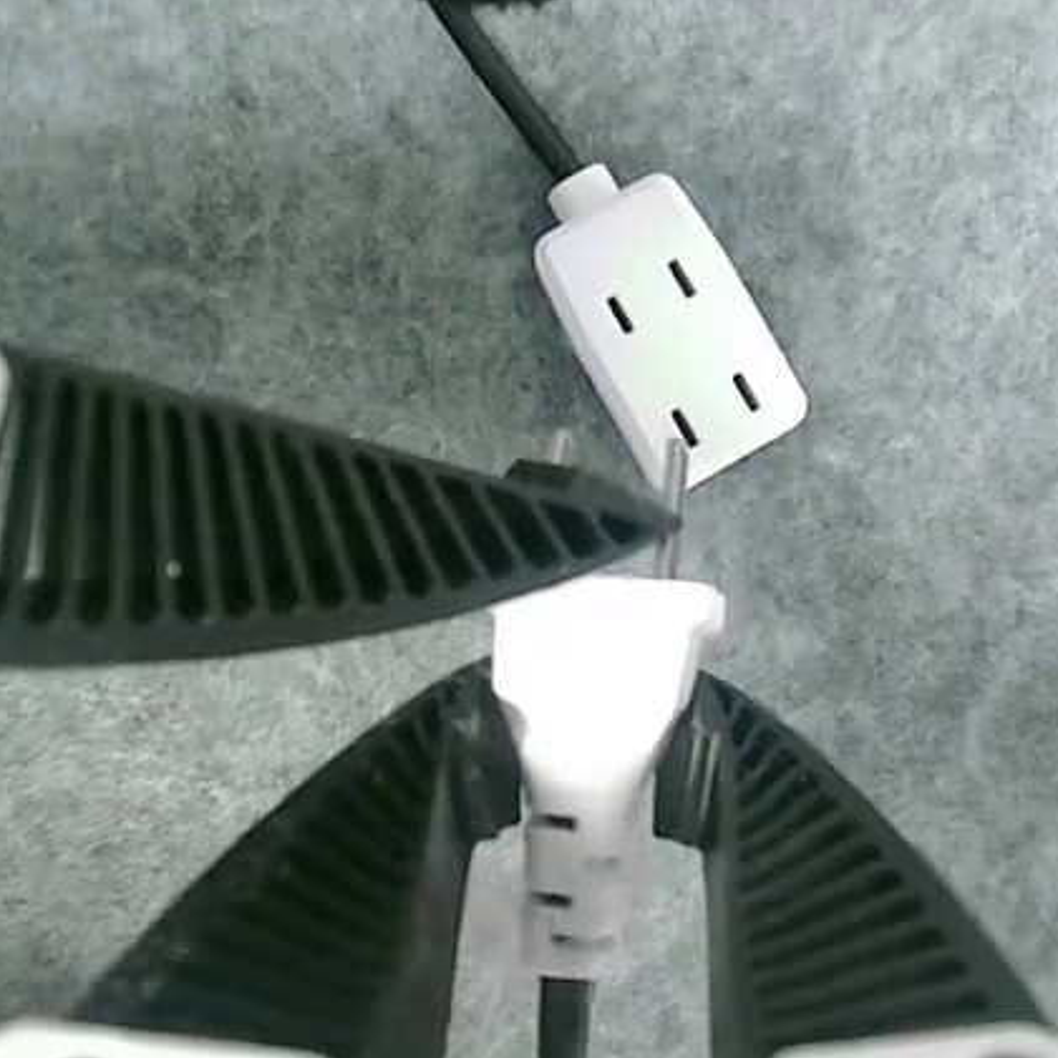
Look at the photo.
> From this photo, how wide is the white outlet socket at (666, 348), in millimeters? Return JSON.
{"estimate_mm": 31}
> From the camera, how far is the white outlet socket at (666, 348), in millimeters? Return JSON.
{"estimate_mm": 200}
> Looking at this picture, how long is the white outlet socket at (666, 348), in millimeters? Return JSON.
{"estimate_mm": 59}
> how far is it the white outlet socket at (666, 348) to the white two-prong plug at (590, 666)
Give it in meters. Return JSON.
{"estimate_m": 0.088}
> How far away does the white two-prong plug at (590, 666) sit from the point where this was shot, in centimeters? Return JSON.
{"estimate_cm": 12.5}
